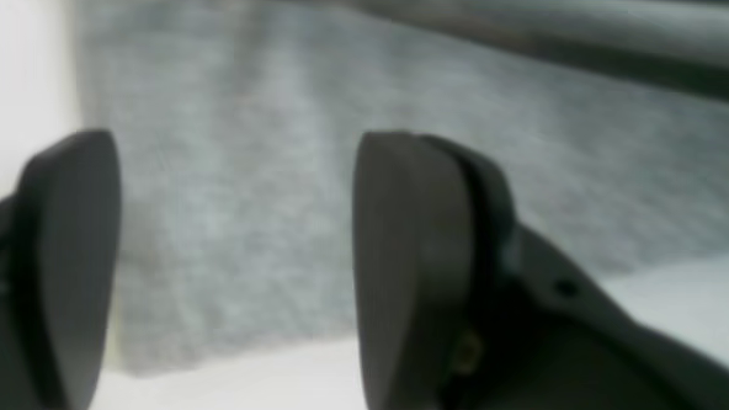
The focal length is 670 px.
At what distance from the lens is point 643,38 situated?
20.7 centimetres

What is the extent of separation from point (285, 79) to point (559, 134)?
0.264 feet

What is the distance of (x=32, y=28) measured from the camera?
0.218 metres

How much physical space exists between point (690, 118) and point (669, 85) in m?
0.011

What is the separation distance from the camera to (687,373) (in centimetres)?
7.0

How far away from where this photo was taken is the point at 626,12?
0.685 feet

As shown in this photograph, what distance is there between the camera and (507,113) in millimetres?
202

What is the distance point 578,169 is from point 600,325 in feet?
0.418

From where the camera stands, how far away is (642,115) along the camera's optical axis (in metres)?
0.201

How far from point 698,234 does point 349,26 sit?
0.368ft

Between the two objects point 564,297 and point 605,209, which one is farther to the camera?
point 605,209

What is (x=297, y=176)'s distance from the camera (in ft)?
0.646

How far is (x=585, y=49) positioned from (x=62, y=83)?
16.2 cm

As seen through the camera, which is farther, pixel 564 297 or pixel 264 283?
pixel 264 283

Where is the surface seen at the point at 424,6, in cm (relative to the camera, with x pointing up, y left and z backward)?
(6.0, -1.7, -21.1)

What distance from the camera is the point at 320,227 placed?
192mm

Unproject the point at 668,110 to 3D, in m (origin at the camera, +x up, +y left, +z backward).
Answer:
(0.026, -0.081, -0.201)

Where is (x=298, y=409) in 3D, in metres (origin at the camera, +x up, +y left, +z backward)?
(-0.055, 0.018, -0.178)

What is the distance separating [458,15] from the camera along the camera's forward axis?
8.28 inches

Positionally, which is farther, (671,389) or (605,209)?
(605,209)

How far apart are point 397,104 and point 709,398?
146 millimetres
